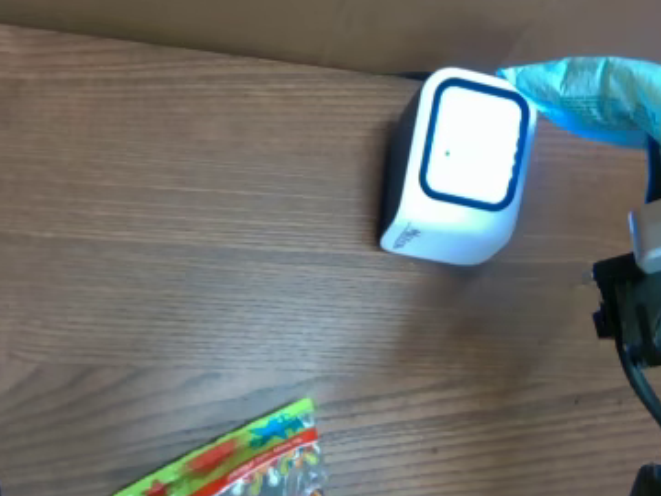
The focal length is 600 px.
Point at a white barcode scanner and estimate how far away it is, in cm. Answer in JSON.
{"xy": [456, 168], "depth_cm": 41.6}
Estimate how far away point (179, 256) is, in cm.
43.2
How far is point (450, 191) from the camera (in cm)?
41.5
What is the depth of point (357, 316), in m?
0.45
